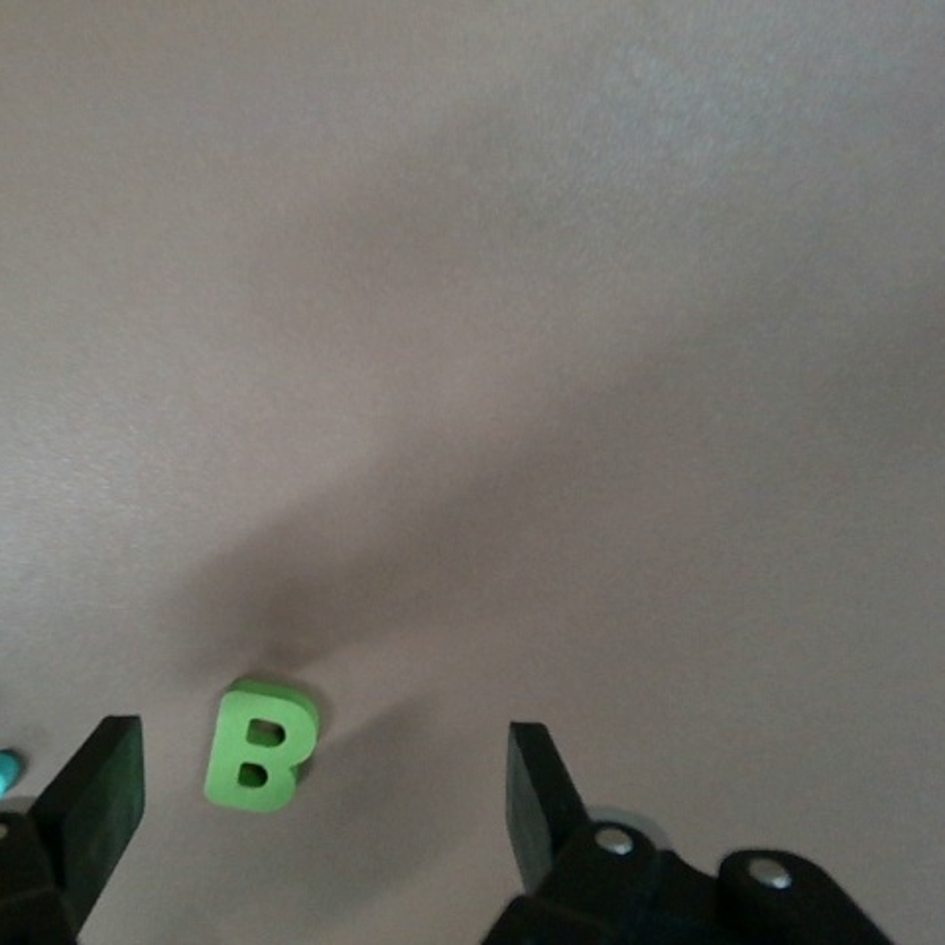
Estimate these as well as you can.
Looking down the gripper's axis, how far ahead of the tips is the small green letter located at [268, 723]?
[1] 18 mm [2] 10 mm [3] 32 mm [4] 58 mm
[3]
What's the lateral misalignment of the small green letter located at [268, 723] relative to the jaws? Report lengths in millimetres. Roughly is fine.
16 mm left
